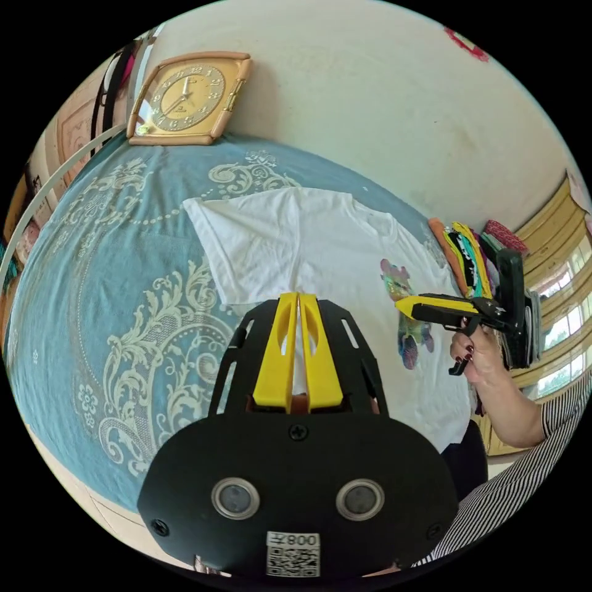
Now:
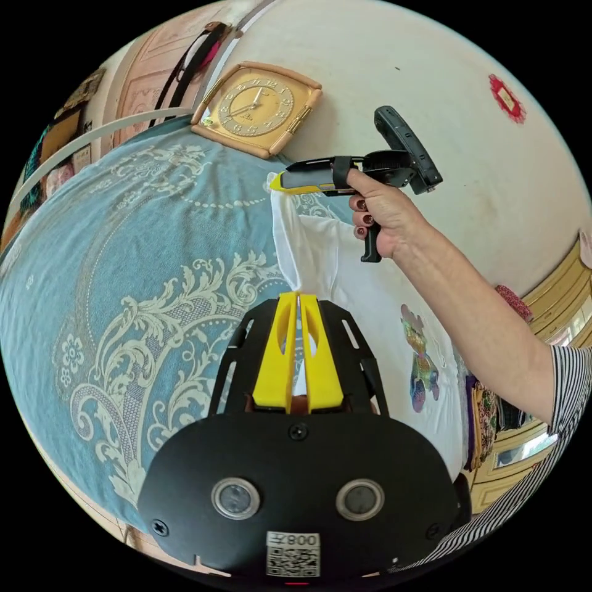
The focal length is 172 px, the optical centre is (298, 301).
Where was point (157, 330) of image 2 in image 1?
[141, 356]
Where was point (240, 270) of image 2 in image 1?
[197, 276]
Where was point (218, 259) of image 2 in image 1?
[174, 273]
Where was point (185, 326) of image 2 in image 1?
[161, 345]
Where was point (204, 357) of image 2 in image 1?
[183, 367]
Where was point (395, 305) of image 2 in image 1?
[373, 263]
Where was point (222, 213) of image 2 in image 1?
[170, 223]
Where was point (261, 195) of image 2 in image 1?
[208, 186]
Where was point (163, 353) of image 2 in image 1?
[150, 374]
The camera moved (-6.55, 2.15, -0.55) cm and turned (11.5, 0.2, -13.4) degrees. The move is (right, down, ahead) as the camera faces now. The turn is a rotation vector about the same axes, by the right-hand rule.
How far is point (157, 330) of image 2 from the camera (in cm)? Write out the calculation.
Same point in image 1: (141, 356)
Lens distortion: too large to triangulate
Estimated depth ~ 16.4 cm
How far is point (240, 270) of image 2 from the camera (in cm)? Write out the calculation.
Same point in image 1: (197, 276)
Lens distortion: too large to triangulate
Estimated depth ~ 25.8 cm
